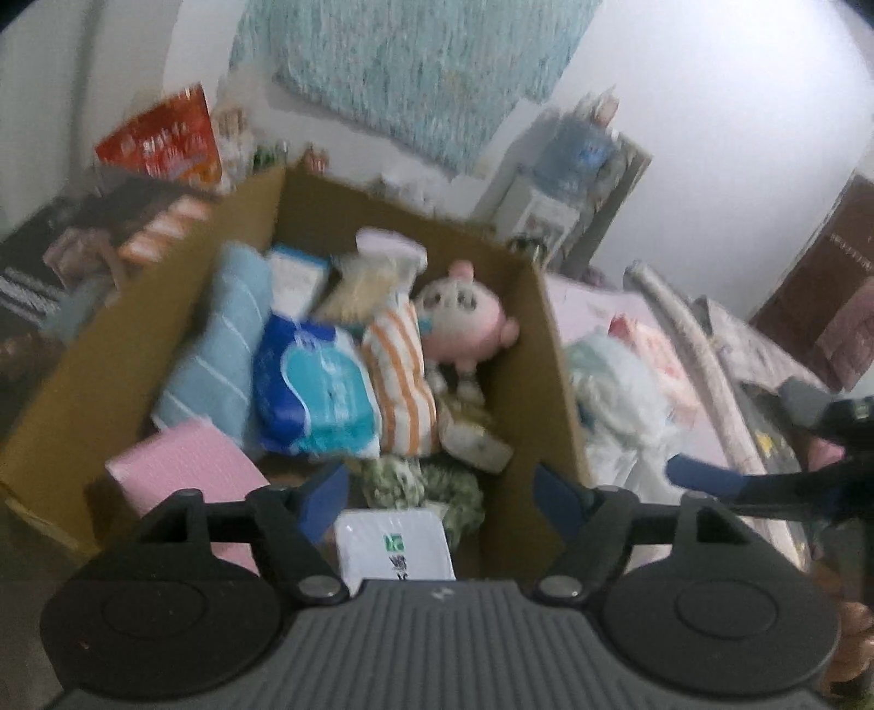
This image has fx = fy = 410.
**Question:** In which direction, right or left, would the pink cloth @ (x=192, y=454) travel across the frame if it were taken away from the middle?
**Answer:** Left

**Question:** To centre the cardboard box @ (x=92, y=408), which direction would be counterproductive to pan, right or left?
**Answer:** Right

